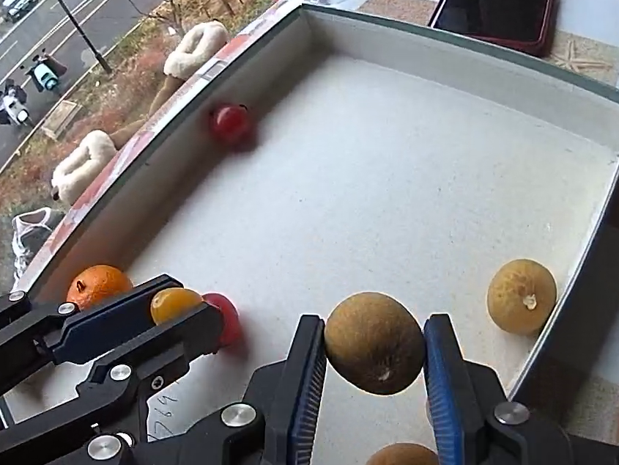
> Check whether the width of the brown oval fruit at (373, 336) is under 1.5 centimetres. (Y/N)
N
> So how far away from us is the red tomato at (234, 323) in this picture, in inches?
Roughly 7.0 inches
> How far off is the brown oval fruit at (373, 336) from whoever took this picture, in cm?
Roughly 10.7 centimetres
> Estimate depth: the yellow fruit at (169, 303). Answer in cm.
Roughly 14.9 centimetres
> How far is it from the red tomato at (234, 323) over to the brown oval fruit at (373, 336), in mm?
Roughly 92 millimetres
